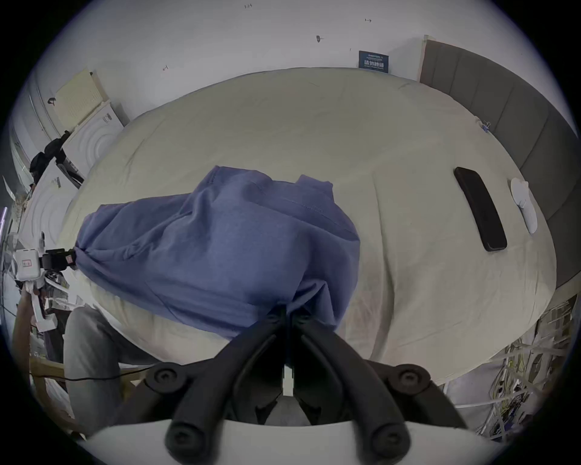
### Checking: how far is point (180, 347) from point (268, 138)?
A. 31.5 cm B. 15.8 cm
A. 31.5 cm

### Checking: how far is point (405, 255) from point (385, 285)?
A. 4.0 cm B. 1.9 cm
A. 4.0 cm

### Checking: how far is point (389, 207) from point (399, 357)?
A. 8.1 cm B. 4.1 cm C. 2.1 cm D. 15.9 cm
D. 15.9 cm

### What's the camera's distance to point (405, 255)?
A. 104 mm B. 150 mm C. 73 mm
B. 150 mm

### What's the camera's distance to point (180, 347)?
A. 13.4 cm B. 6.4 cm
A. 13.4 cm

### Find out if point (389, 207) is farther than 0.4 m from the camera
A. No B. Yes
A. No

